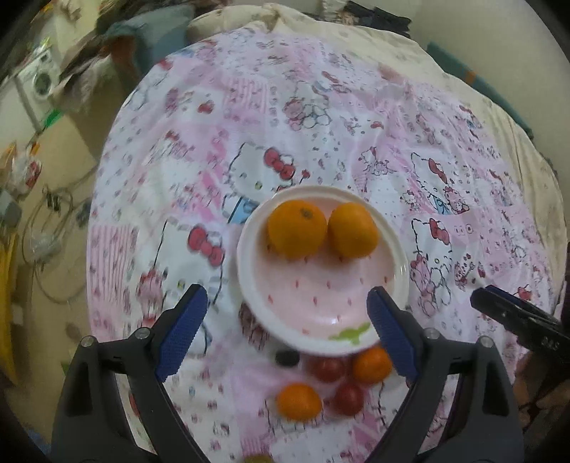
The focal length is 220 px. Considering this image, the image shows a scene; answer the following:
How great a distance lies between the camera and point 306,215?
213 mm

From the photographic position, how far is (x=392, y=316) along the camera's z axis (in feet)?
0.26

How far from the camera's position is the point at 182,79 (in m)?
0.28

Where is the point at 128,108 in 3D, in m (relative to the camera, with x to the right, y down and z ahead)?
(-0.238, -0.181, 0.229)

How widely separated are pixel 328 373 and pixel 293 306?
8.1 cm

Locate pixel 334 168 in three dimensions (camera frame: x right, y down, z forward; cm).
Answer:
(7.0, -8.6, 30.5)

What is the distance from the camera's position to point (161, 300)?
0.18 metres

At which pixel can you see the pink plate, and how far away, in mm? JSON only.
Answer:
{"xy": [388, 245], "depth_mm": 257}

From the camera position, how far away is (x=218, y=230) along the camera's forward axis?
9.06 inches

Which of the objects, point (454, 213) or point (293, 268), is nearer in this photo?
point (293, 268)

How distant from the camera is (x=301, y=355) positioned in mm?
195

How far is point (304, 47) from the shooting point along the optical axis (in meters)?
0.46

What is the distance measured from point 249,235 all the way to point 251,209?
0.145 feet

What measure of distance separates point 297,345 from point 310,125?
1.057 feet

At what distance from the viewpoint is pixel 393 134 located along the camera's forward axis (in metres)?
0.38

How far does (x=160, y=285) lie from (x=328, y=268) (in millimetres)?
182

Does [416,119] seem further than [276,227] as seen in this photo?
Yes
